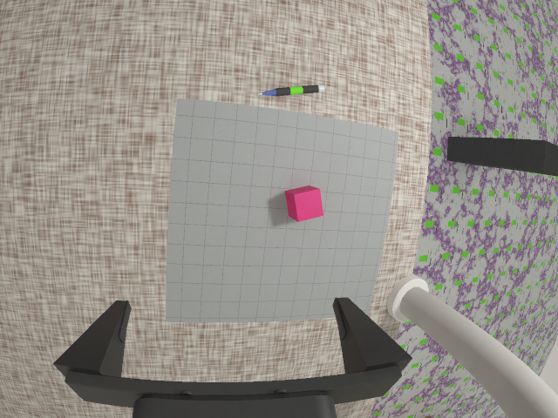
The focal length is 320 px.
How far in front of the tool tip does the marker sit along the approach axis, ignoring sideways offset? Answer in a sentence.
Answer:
Moving straight along its axis, the tool tip reaches the level of the marker after 33.5 cm.
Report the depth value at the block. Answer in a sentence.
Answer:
Seen from the camera, the block lies at a depth of 41.6 cm.
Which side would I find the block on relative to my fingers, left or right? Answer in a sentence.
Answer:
With the gripper as reference, the block sits to the right.
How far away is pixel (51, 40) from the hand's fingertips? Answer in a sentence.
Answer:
The gap between the jaw tips and pixel (51, 40) is about 42.7 cm.
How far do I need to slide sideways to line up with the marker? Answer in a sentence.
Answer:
Centering the tool tip on the marker calls for a sideways translation of 9.0 cm to the right.
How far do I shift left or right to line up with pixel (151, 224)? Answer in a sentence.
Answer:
The lateral offset of pixel (151, 224) from the gripper fingertips is 10.9 cm to the left.
